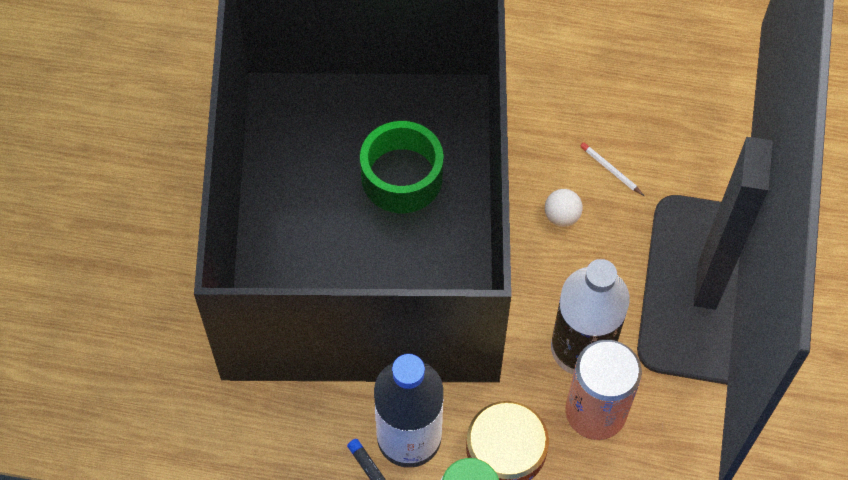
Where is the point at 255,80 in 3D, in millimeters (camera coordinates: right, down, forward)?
(-201, -190, 1761)

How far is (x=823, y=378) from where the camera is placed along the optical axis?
159.4 cm

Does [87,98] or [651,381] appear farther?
[87,98]

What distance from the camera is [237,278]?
5.387 feet

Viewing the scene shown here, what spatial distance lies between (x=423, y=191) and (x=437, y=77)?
182mm

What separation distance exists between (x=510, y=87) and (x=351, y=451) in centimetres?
49.2

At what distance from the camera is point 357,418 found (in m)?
1.571

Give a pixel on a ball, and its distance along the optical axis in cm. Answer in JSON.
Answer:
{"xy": [563, 207], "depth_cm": 164.2}

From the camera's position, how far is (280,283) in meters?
1.639

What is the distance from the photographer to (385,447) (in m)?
1.519

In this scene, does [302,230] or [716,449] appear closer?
[716,449]

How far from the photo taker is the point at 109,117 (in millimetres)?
1740

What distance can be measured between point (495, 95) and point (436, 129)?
157 millimetres

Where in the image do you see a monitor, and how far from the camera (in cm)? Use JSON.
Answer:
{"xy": [752, 233], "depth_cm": 144.8}

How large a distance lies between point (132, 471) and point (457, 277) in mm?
409

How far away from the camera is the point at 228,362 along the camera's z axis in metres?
1.544

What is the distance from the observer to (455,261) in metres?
1.653

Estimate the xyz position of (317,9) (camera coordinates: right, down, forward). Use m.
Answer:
(-0.119, -0.258, 1.652)
